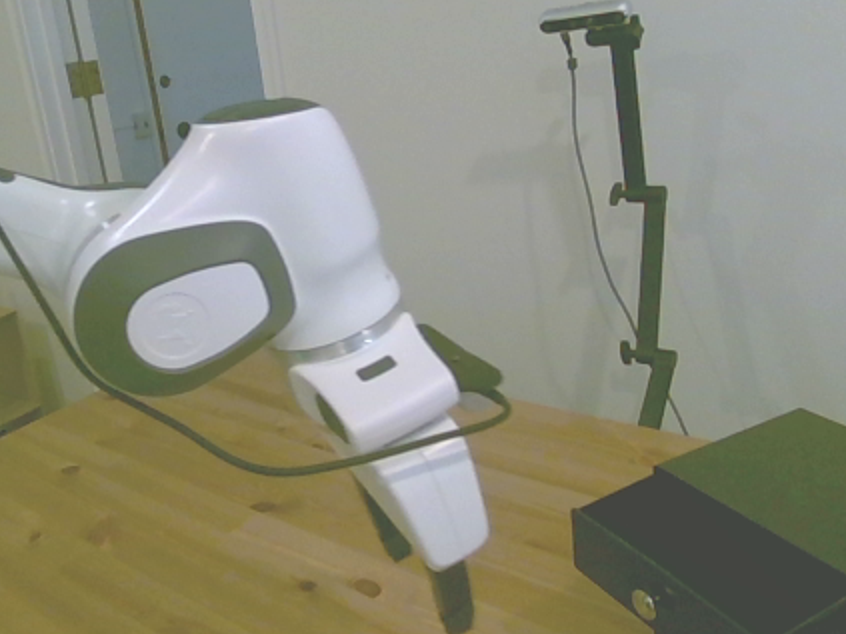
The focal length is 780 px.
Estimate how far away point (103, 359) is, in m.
0.385
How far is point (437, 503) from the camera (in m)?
0.402
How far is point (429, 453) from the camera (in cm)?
40.3
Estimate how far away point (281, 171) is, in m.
0.399
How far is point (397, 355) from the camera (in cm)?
42.9
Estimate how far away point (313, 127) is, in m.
0.407
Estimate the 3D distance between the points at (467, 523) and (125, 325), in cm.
20.3
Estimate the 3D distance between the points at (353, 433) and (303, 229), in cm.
10.7
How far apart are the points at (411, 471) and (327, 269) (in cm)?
11.2
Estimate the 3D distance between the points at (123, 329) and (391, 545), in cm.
29.4
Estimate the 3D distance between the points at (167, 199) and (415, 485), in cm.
19.2
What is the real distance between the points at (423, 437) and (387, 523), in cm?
18.1
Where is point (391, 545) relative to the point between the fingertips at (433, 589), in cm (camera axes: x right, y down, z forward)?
-2.7, -1.9, 2.9
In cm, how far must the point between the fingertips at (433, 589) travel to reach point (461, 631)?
4.8
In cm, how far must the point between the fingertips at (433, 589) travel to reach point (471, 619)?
4.9
